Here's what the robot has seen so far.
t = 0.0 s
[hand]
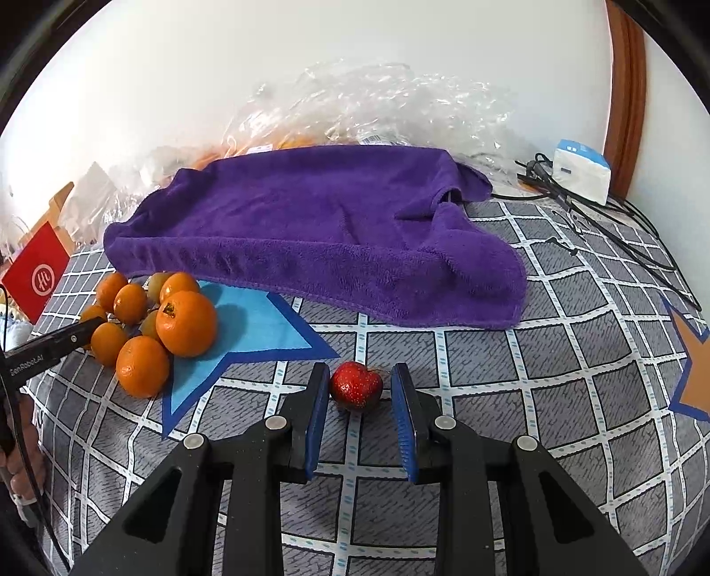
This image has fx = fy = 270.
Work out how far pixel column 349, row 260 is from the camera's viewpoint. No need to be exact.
~14 cm
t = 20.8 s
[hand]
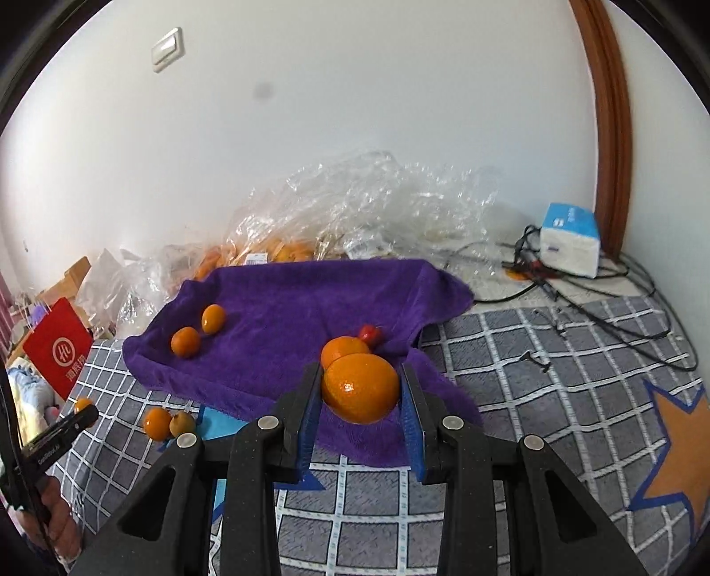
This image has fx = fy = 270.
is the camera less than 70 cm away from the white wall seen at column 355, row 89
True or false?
True
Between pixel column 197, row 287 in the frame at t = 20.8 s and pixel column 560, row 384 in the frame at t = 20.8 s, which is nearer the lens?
Pixel column 560, row 384 in the frame at t = 20.8 s
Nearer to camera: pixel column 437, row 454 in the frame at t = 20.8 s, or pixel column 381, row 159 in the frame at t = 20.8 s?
Pixel column 437, row 454 in the frame at t = 20.8 s
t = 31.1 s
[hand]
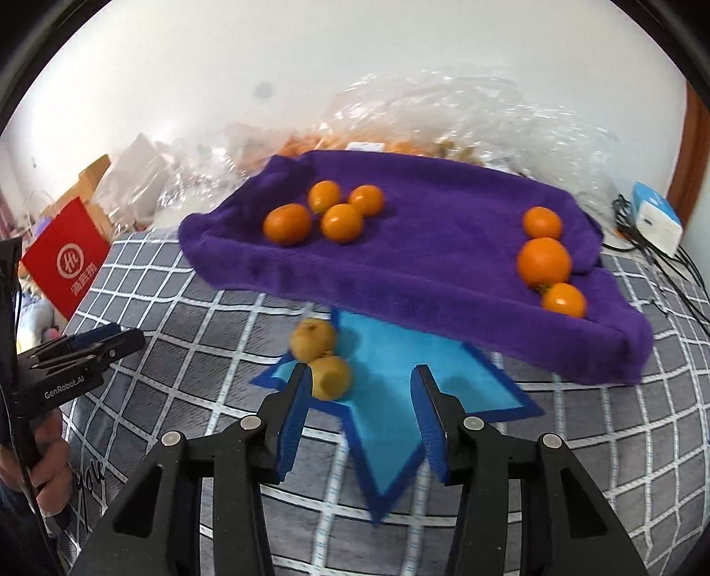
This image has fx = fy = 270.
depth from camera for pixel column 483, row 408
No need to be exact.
~13 cm
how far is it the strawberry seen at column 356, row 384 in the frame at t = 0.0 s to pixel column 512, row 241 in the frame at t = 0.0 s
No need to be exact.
~17 cm
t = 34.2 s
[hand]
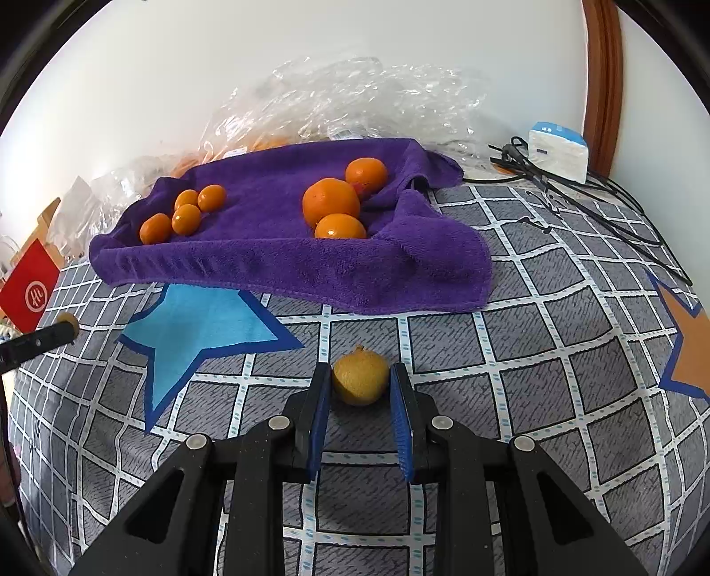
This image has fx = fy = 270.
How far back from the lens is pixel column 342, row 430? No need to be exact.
~11 cm
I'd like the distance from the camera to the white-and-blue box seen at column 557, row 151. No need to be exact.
~24 cm
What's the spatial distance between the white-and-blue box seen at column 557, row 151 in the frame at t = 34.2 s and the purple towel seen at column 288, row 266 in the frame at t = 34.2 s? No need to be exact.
~36 cm
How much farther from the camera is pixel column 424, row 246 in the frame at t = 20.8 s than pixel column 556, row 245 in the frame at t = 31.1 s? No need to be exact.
21 cm
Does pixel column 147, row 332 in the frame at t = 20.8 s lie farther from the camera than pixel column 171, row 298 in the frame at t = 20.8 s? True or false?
False
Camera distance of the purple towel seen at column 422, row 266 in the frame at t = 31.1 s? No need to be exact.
~20 cm
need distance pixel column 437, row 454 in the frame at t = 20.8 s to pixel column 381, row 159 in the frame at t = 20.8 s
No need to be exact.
~42 cm
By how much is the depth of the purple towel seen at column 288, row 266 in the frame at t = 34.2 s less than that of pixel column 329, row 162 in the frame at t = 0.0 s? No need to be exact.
14 cm
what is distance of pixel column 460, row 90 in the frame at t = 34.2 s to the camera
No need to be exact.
~27 cm
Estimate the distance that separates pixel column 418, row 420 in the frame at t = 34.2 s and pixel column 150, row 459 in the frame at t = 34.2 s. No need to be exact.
~14 cm
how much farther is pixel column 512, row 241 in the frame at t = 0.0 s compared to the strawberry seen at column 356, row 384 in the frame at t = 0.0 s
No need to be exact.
~9 cm
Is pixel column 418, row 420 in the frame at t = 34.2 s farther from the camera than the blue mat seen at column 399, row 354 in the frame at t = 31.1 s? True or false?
False
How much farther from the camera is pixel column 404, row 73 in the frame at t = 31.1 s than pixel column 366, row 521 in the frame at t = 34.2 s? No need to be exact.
21 cm
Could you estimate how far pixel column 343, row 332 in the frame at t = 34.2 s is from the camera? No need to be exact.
~15 cm
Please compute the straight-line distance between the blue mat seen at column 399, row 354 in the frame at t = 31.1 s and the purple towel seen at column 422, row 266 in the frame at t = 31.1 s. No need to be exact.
~8 cm
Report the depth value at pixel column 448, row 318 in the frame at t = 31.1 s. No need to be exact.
~15 cm
